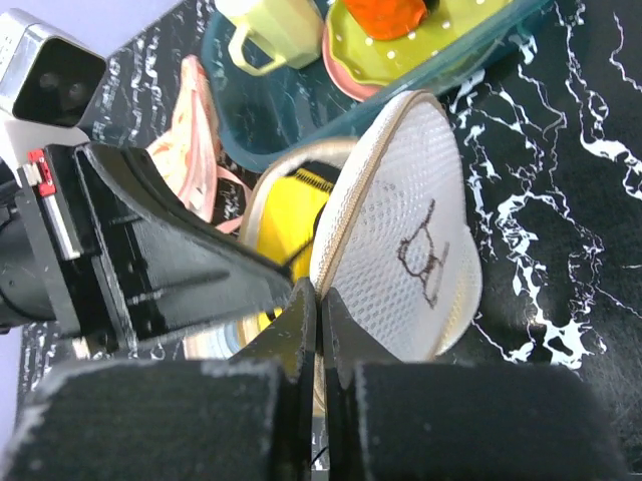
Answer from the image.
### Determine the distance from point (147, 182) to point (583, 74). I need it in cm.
My estimate is 35cm.

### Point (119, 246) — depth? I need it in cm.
Point (119, 246) sits about 19cm away.

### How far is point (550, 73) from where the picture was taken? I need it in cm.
Estimated at 34cm.

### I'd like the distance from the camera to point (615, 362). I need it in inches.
Point (615, 362) sits about 11in away.

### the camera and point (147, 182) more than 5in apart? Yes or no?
yes

